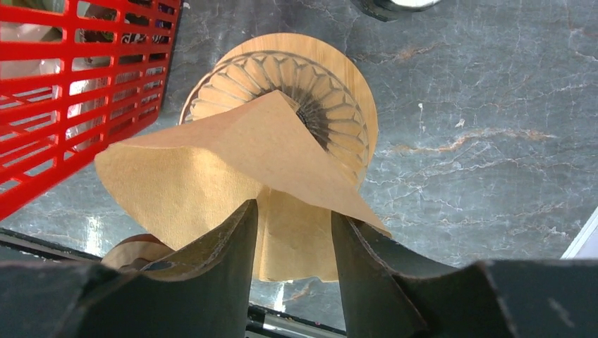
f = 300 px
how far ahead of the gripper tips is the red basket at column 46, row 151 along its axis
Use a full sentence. In the pointing direction, the distance still to close between the jaws and the red basket at column 46, row 151 is 4.5 cm.
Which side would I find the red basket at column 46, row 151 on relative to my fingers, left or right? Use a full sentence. To grasp the red basket at column 46, row 151, the jaws have to slide left.
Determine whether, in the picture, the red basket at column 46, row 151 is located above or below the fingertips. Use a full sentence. The red basket at column 46, row 151 appears above the fingertips in the picture.
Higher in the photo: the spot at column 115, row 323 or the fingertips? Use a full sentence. In the photo, the fingertips appear higher than the spot at column 115, row 323.
